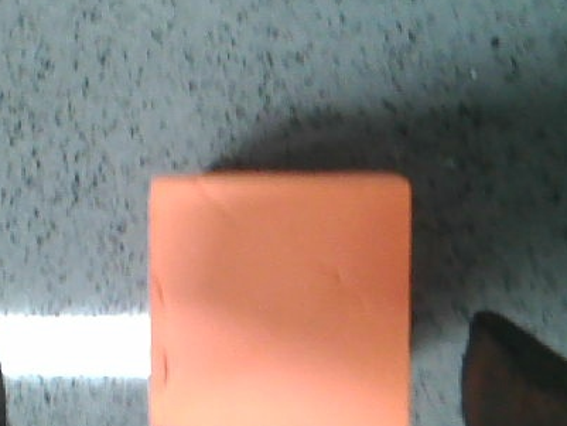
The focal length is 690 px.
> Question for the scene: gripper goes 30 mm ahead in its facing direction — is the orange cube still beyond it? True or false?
true
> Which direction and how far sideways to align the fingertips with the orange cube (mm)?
8 right
